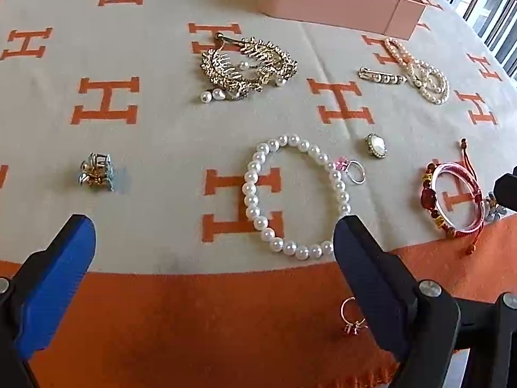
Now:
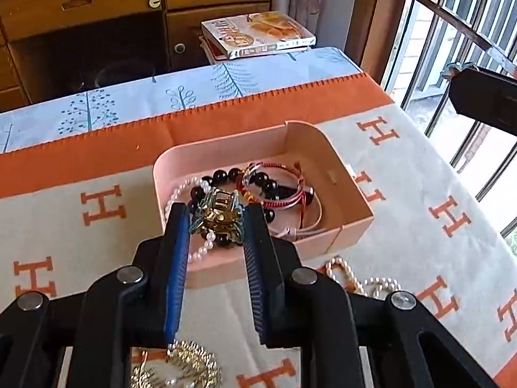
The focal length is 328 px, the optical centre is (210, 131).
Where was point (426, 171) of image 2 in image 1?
[464, 36]
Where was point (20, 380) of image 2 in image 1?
on the gripper
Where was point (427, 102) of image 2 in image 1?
hidden
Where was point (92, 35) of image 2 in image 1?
out of view
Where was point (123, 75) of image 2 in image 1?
out of view
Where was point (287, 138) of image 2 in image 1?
out of view
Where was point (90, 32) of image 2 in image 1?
out of view
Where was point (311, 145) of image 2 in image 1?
out of view
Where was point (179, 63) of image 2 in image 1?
out of view
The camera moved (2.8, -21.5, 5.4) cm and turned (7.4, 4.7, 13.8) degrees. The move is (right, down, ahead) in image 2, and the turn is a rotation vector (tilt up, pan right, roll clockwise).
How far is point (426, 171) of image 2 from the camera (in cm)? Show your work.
In image 1: (464, 36)
Lens distortion: too large to triangulate
Depth ≈ 33.9 cm
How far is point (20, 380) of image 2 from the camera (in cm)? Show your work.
In image 1: it moves with the camera, so can't triangulate
Depth ≈ 4.0 cm
